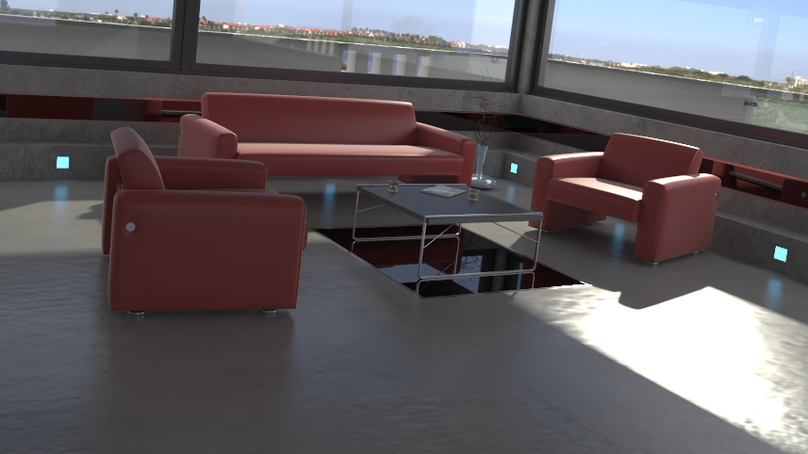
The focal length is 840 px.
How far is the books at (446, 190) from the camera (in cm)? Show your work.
Edges: (423, 187), (463, 193)
True span ~ 31.9 cm
Span in pixels = sqrt((463 - 423)**2 + (193 - 187)**2) = 40 px
Distance = focal length * true span / span in pixels = 840 * 31.9 / 40 = 669.9 cm
